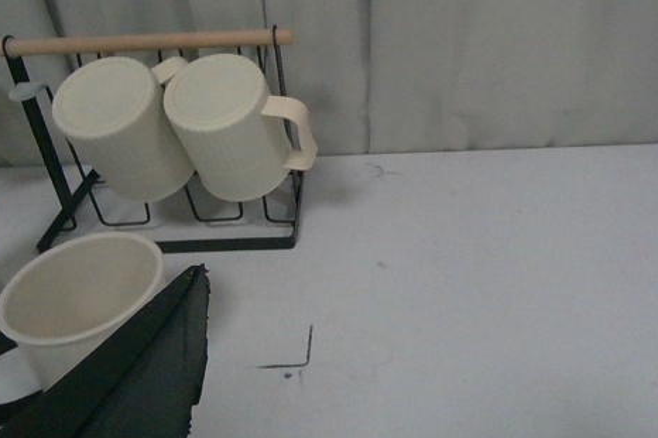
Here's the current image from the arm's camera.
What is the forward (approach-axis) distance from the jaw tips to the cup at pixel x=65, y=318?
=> 189 mm
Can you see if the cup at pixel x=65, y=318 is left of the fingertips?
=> yep
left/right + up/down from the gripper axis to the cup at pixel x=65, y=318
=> 213 mm to the left / 221 mm down
